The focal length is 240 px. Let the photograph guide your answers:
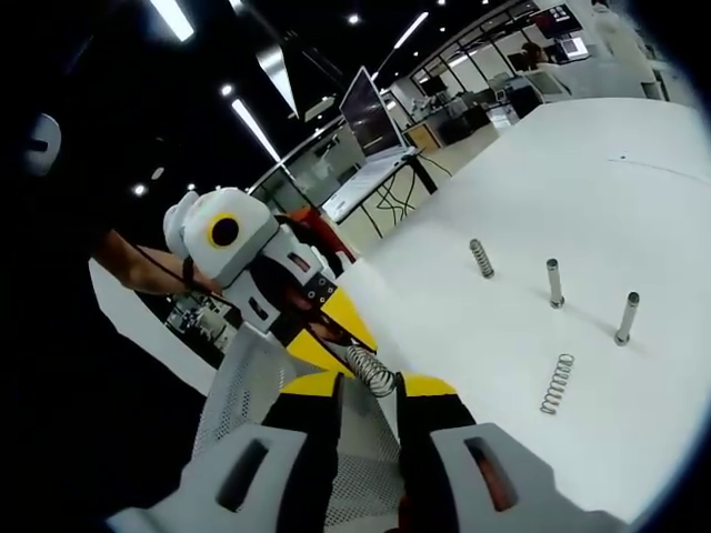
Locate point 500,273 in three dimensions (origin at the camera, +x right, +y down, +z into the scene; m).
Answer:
(0.177, 0.002, 0.271)

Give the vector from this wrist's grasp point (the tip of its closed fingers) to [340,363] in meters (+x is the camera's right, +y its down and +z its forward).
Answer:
(-0.019, -0.004, 0.015)

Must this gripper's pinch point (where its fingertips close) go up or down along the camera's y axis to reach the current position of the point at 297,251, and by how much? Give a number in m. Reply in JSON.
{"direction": "up", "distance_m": 0.078}

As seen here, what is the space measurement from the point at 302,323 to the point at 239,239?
0.079 metres

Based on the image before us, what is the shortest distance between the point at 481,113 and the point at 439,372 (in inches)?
214.56

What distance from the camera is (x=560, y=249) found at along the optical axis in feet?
0.718

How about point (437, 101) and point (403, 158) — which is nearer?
point (403, 158)

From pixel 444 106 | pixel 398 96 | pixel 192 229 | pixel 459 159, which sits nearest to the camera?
pixel 192 229

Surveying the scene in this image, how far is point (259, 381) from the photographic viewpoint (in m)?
0.234

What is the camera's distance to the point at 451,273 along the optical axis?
1.113ft

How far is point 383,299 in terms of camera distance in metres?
0.409

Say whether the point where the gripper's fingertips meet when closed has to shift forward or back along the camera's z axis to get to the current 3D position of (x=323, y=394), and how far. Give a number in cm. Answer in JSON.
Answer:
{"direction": "back", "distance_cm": 4.0}

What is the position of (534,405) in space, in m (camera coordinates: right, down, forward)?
(0.143, 0.112, 0.134)

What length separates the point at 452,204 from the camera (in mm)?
500

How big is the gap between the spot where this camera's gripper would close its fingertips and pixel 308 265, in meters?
0.094

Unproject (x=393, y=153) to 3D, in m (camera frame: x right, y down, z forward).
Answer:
(0.076, -0.307, 0.552)

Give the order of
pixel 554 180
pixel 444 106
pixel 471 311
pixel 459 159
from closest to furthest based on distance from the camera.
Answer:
pixel 471 311
pixel 554 180
pixel 459 159
pixel 444 106

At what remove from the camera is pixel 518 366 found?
0.566ft

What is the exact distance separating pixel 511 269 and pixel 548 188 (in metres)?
0.205

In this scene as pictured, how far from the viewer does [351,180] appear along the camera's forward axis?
2.425ft

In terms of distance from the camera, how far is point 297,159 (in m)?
5.062

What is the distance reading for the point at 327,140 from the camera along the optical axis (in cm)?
503.3

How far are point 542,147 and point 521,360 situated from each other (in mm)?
554

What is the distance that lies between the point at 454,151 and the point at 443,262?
4.147m

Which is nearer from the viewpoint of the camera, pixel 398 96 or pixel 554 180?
pixel 554 180

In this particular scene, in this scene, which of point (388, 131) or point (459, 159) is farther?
point (459, 159)

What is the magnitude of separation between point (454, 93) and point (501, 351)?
569.7cm
